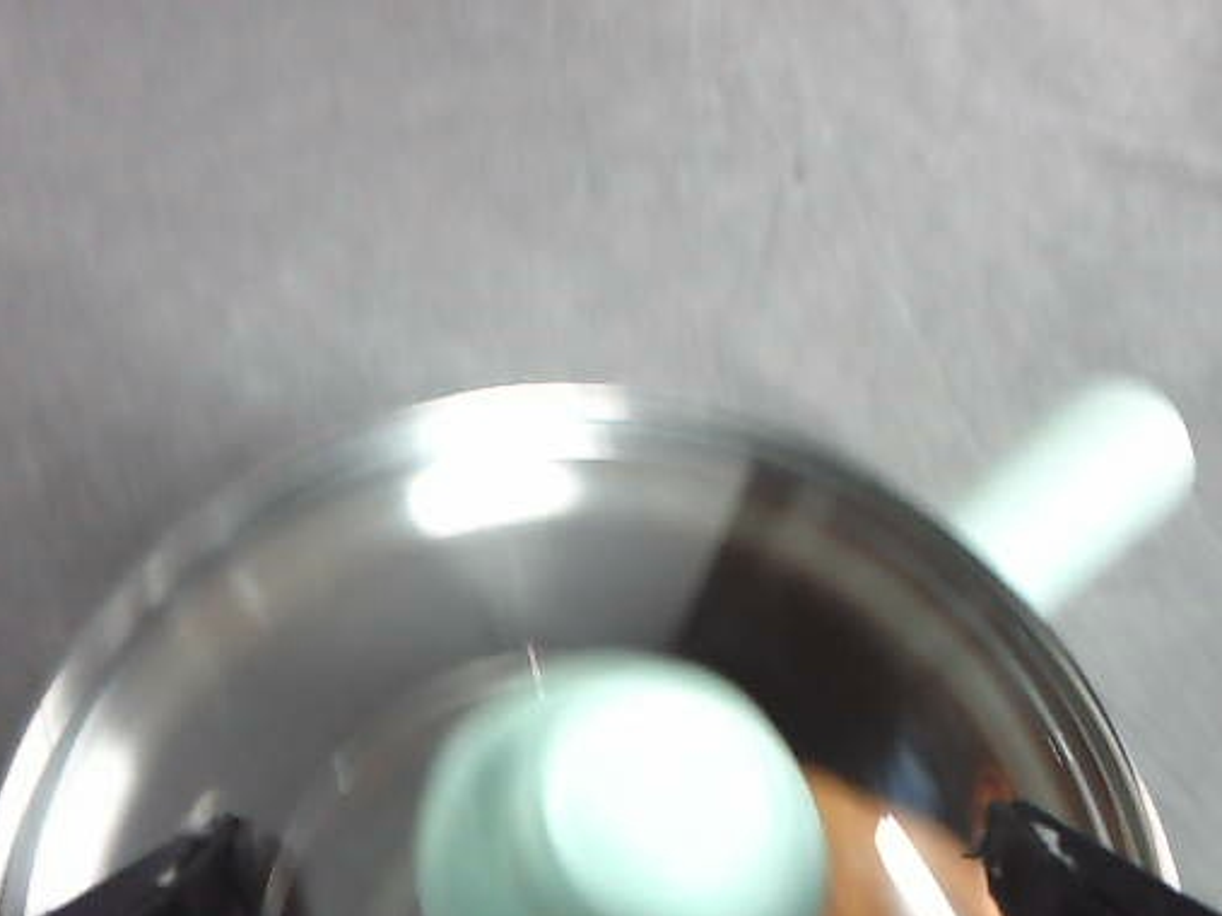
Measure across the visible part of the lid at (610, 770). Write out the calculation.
Physical size ≈ 15.8 cm
Opposite edges: (10, 770), (1129, 770)
Apparent size = 1129 - 10 = 1119 px
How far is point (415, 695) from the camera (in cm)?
18.9
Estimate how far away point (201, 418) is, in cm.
33.6
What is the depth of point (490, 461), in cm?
18.7
